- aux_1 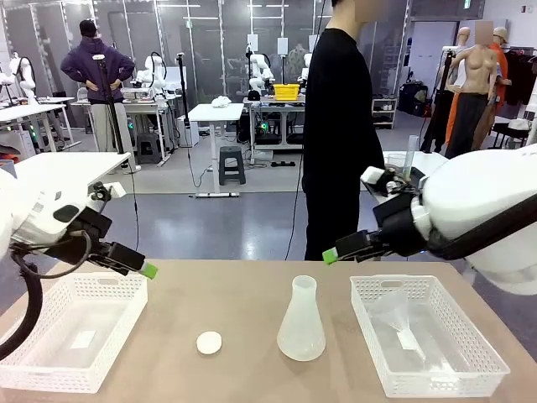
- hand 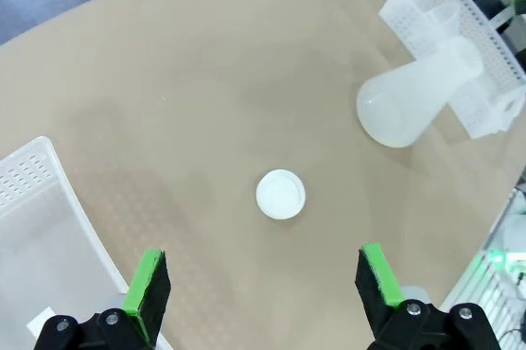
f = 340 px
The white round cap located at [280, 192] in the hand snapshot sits 364 mm from the camera.
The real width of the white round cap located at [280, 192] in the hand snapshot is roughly 55 mm.
